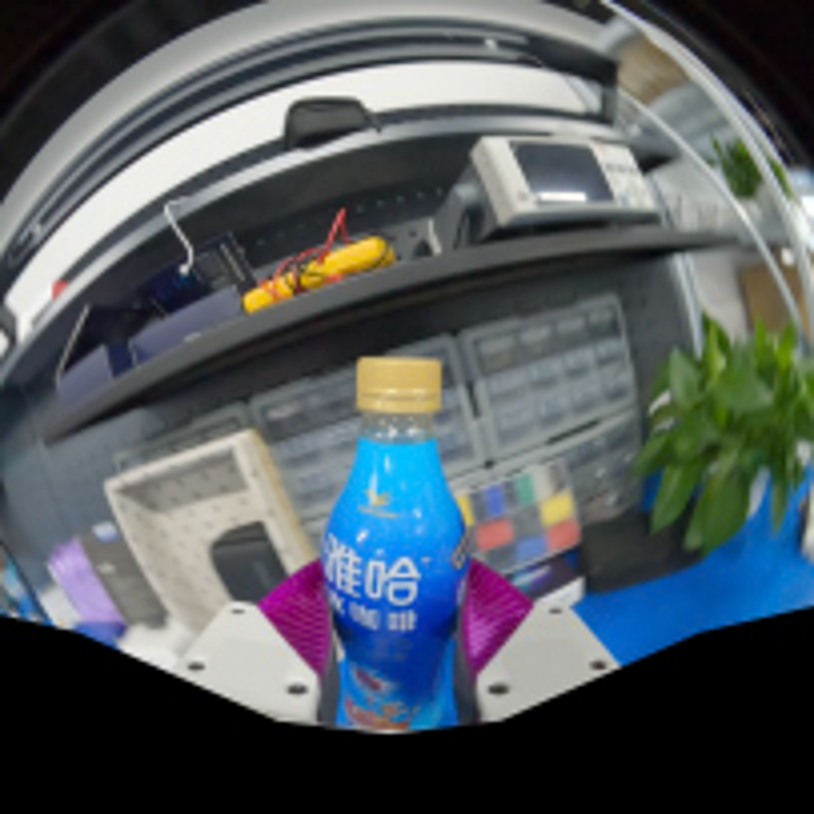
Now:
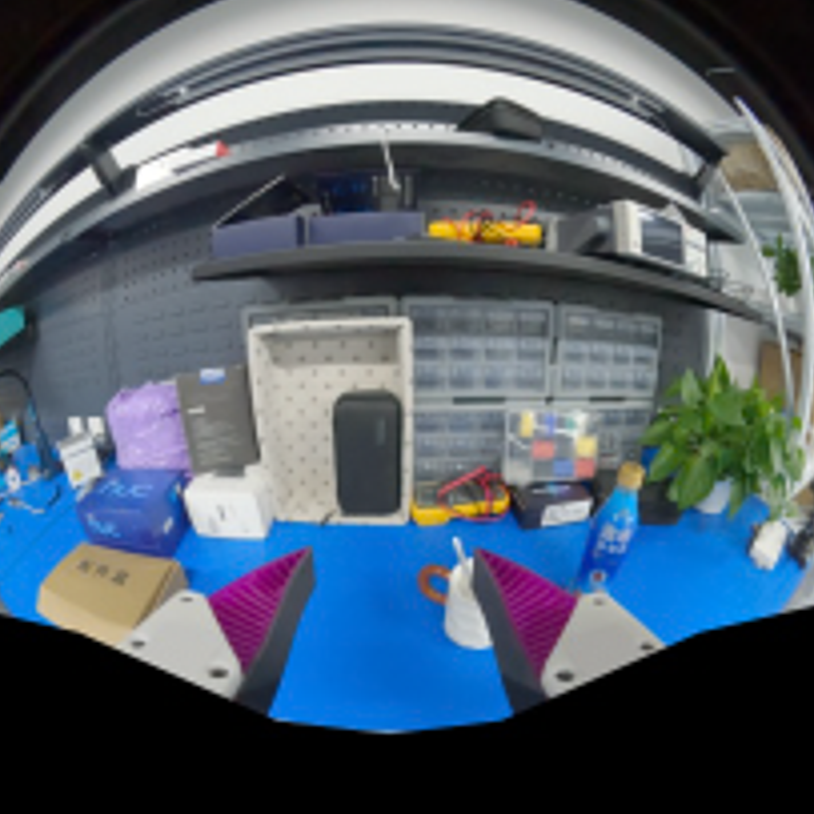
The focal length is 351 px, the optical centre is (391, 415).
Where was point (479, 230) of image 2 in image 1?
[297, 280]
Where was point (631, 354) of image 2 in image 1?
[589, 359]
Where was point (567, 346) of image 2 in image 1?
[491, 386]
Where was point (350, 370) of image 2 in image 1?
[223, 504]
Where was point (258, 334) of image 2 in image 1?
[114, 490]
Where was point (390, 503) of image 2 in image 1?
hidden
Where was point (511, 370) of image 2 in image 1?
hidden
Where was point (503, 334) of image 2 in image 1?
hidden
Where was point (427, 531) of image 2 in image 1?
hidden
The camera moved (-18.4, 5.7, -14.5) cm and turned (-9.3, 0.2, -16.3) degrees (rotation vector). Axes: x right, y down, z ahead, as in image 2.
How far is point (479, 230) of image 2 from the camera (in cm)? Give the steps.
Match in image 1: (297, 280)
Lens distortion: too large to triangulate
Estimated depth ≈ 46.7 cm
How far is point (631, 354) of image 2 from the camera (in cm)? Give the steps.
Match in image 1: (589, 359)
Lens distortion: too large to triangulate
Estimated depth ≈ 59.3 cm
